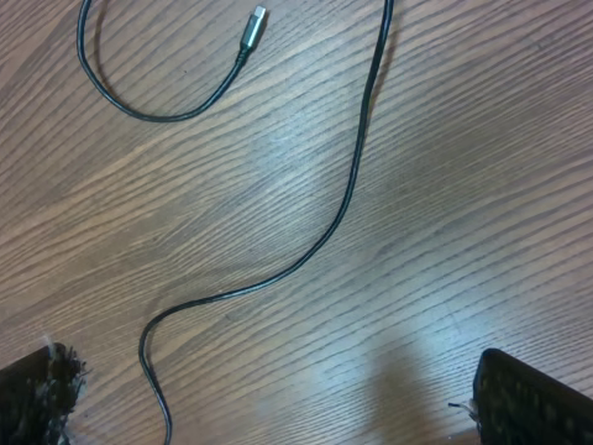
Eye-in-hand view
point (x=308, y=362) camera range (inches) ... 14.0
point (x=423, y=273) ↔ point (x=379, y=51) distance (inches) ... 6.8
camera depth of point (x=105, y=167) (inches) ... 13.4
3D dist point (x=517, y=225) to point (x=308, y=362) (inches) ... 8.0
